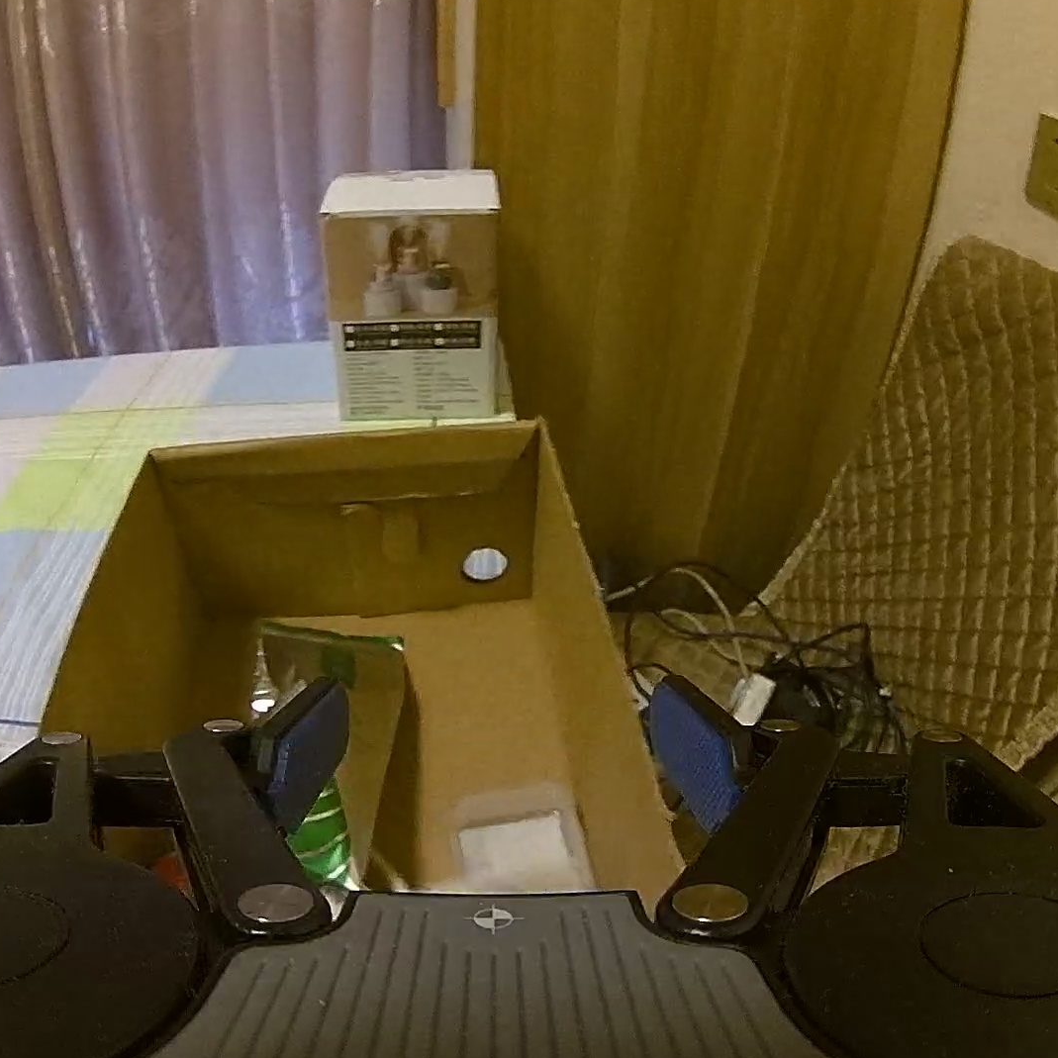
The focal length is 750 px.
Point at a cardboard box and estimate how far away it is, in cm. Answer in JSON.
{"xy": [408, 240], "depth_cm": 51.1}
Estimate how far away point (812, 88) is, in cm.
57.8
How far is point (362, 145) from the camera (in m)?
1.32
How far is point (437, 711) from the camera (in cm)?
39.1
